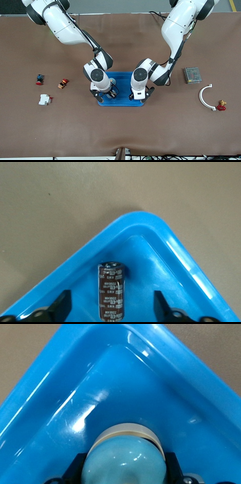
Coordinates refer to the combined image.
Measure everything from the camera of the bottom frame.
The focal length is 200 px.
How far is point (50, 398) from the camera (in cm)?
13.4
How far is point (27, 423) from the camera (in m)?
0.136
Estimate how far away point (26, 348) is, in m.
0.152
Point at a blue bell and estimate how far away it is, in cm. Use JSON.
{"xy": [123, 470], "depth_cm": 11.6}
